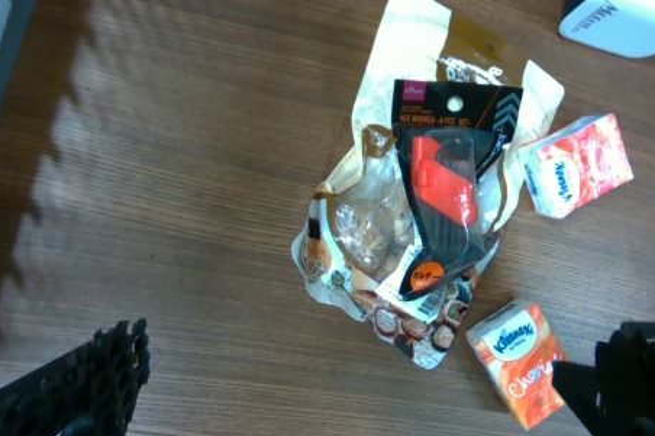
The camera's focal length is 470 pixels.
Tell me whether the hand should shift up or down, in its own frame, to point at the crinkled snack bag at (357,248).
down
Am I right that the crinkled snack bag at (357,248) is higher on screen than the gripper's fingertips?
yes
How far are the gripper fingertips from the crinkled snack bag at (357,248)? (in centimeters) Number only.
19
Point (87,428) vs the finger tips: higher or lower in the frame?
lower
